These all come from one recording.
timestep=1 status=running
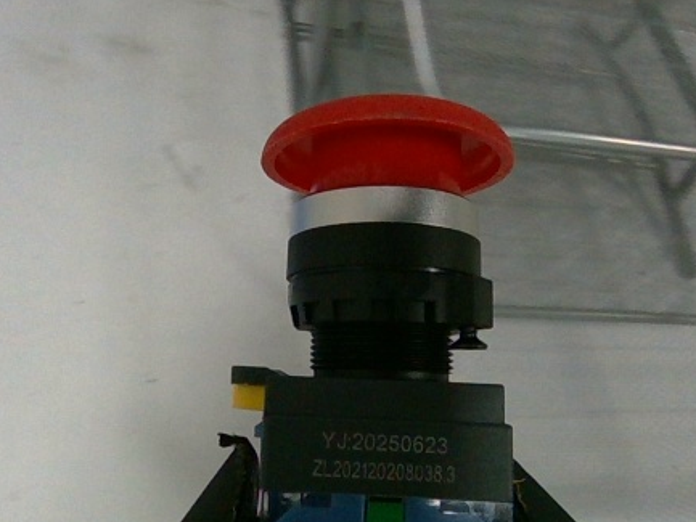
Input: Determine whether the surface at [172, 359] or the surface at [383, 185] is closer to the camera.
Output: Weighing the surface at [172, 359] against the surface at [383, 185] for camera distance, the nearer is the surface at [383, 185].
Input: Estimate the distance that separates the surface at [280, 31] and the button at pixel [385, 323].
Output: The estimated distance from the button at pixel [385, 323] to the surface at [280, 31] is 0.470 m.
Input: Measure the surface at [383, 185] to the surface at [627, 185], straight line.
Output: The vector from the surface at [383, 185] to the surface at [627, 185] has a length of 0.464 m.
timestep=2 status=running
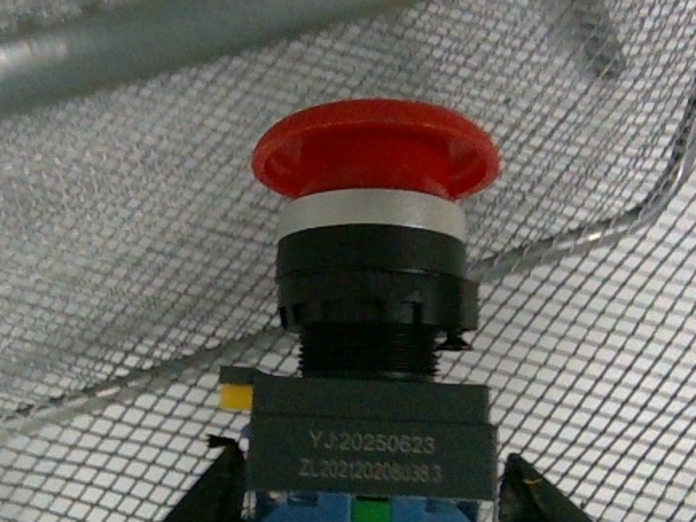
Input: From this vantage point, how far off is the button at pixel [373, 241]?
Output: From the viewpoint of this photo, the button at pixel [373, 241] is 0.085 m away.
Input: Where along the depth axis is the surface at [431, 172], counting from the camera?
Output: Seen from the camera, the surface at [431, 172] lies at a depth of 0.091 m.
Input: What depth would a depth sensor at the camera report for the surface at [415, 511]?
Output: The camera is separated from the surface at [415, 511] by 0.082 m.
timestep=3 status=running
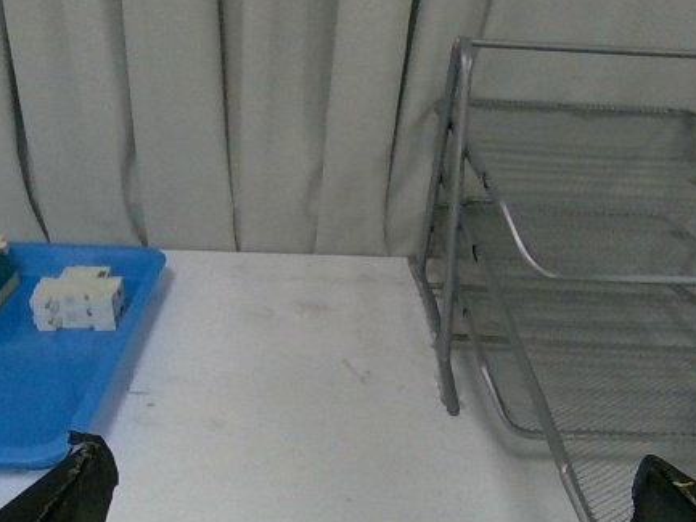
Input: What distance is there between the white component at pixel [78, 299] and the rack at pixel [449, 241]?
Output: From the white component at pixel [78, 299] to the rack at pixel [449, 241] it is 0.336 m.
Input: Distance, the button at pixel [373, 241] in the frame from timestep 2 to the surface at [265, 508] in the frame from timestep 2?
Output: The segment joining the button at pixel [373, 241] in the frame from timestep 2 and the surface at [265, 508] in the frame from timestep 2 has a length of 0.038 m.
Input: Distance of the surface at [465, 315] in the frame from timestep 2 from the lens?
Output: The camera sees the surface at [465, 315] in the frame from timestep 2 at a depth of 0.090 m.
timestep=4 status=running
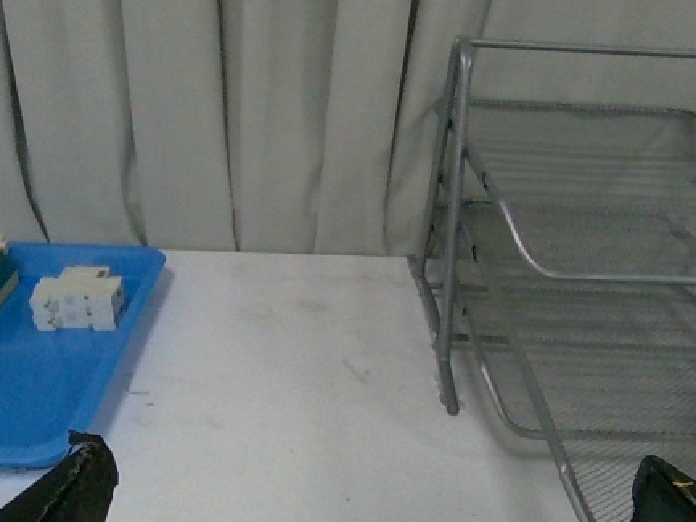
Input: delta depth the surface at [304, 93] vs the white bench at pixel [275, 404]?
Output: The distance from the camera to the surface at [304, 93] exceeds that to the white bench at pixel [275, 404] by 0.159 m.
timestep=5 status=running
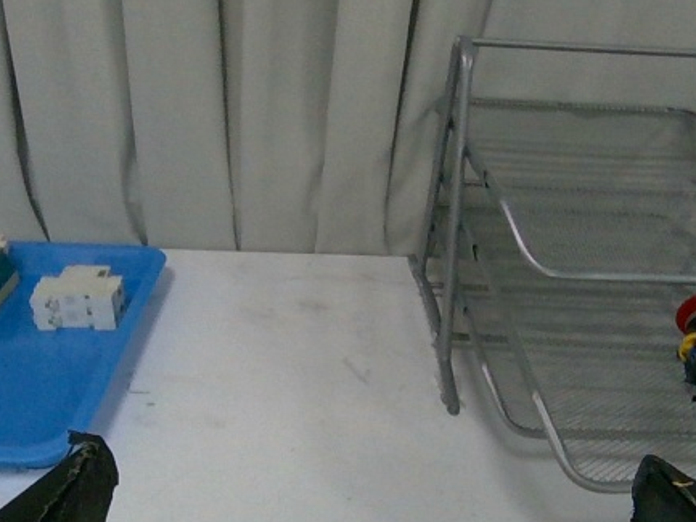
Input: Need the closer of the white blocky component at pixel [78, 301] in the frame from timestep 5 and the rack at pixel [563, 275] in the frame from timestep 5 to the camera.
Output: Between the white blocky component at pixel [78, 301] in the frame from timestep 5 and the rack at pixel [563, 275] in the frame from timestep 5, the lens is nearest to the rack.
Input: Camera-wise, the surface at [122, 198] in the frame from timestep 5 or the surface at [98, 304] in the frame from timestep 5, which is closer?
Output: Of the surface at [122, 198] in the frame from timestep 5 and the surface at [98, 304] in the frame from timestep 5, nearest the camera position is the surface at [98, 304] in the frame from timestep 5.
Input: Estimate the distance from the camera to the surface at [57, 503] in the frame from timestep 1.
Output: The distance between the lens and the surface at [57, 503] in the frame from timestep 1 is 0.276 m.
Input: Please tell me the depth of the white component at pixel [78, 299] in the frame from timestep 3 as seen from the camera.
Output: The distance from the camera to the white component at pixel [78, 299] in the frame from timestep 3 comes out to 0.573 m.
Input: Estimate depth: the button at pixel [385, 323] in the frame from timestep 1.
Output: The camera sees the button at pixel [385, 323] in the frame from timestep 1 at a depth of 0.079 m.
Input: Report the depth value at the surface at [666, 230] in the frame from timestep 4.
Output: The camera sees the surface at [666, 230] in the frame from timestep 4 at a depth of 0.709 m.
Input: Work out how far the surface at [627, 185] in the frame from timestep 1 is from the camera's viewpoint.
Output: The surface at [627, 185] in the frame from timestep 1 appears at a camera distance of 0.495 m.
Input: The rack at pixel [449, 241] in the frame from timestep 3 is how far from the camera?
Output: Looking through the camera, the rack at pixel [449, 241] in the frame from timestep 3 is about 0.531 m away.
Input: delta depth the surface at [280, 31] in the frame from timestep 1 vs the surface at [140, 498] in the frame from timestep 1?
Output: The surface at [280, 31] in the frame from timestep 1 is more remote from the camera than the surface at [140, 498] in the frame from timestep 1 by 0.221 m.
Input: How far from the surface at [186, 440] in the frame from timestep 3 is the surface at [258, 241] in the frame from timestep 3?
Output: The real-world distance between the surface at [258, 241] in the frame from timestep 3 and the surface at [186, 440] in the frame from timestep 3 is approximately 0.324 m.
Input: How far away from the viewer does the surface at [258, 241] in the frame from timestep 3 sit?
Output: Seen from the camera, the surface at [258, 241] in the frame from timestep 3 lies at a depth of 0.747 m.
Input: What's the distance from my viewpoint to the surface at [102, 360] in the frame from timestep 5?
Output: In camera coordinates, the surface at [102, 360] in the frame from timestep 5 has a depth of 0.495 m.
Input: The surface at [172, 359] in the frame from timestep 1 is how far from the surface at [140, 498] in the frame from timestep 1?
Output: The surface at [140, 498] in the frame from timestep 1 and the surface at [172, 359] in the frame from timestep 1 are 0.075 m apart.
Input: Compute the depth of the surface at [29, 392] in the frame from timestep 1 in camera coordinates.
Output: The surface at [29, 392] in the frame from timestep 1 sits 0.302 m from the camera.
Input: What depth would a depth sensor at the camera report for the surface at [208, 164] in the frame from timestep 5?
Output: The depth of the surface at [208, 164] in the frame from timestep 5 is 0.690 m.
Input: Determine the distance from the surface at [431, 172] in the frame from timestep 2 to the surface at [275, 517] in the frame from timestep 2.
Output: In the real scene, the surface at [431, 172] in the frame from timestep 2 and the surface at [275, 517] in the frame from timestep 2 are separated by 0.051 m, point to point.
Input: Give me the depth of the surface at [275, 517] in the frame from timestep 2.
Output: The distance from the camera to the surface at [275, 517] in the frame from timestep 2 comes out to 0.080 m.
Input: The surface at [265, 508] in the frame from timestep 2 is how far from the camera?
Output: Along the camera's viewing axis, the surface at [265, 508] in the frame from timestep 2 is 0.083 m out.
